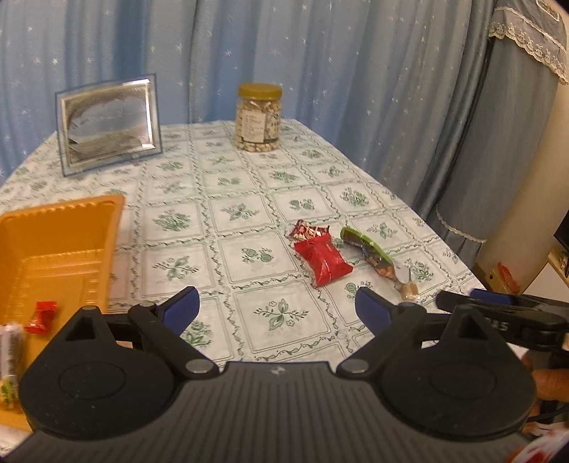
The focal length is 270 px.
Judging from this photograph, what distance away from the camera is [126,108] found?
426mm

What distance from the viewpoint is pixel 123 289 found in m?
0.256

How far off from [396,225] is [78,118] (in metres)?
0.617

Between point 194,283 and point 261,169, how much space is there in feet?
0.925

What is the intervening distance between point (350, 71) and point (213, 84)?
49.8 cm

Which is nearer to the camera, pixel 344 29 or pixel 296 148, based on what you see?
pixel 296 148

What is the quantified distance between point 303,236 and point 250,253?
0.248 ft

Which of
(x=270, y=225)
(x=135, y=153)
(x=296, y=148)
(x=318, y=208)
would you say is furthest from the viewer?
(x=296, y=148)

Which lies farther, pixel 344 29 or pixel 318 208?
pixel 344 29

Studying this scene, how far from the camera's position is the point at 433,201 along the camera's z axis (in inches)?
49.20

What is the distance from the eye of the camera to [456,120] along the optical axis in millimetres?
999

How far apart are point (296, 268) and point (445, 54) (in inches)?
47.75

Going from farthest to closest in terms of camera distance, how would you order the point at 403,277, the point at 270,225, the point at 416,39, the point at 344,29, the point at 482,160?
the point at 482,160 → the point at 416,39 → the point at 344,29 → the point at 270,225 → the point at 403,277

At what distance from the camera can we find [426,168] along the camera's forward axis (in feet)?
3.861

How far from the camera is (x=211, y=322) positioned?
0.245 meters

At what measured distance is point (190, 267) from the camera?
0.975 ft

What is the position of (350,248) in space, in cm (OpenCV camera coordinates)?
(9.9, 3.1, 35.5)

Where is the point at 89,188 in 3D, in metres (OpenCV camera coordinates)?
(-0.336, -0.065, 0.385)

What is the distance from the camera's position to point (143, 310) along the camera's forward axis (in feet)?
0.287

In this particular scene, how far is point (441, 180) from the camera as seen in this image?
46.10 inches

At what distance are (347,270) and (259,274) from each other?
102mm

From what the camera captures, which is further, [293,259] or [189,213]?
[189,213]

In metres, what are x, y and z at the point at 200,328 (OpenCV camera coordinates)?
(-0.076, 0.100, 0.238)
